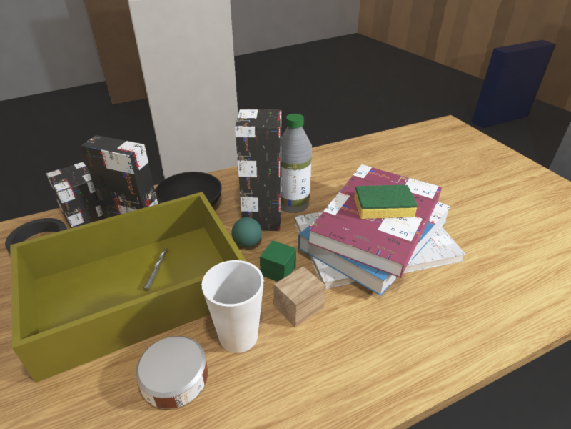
In this picture, how far from the camera is the point at (204, 384), in cm? Leave out the unit.
Answer: 52.8
camera-to-box near (76, 194) minus camera-to-can near (172, 372), in cm? Leave out the unit.
Answer: 21.4
How long would a straight line from the box near (76, 194) to the point at (34, 251) be, in cm? Leave out the unit.
Answer: 12.4
What's the depth of the point at (34, 251) in this frame, in cm? Leave out the unit.
Answer: 64.3
Tell me how far into the scene the point at (48, 161) sits, measured from the camera. [cm] Leave out the unit.
Answer: 240.8
Range to the point at (254, 330), in cm? Leave out the unit.
Answer: 55.5
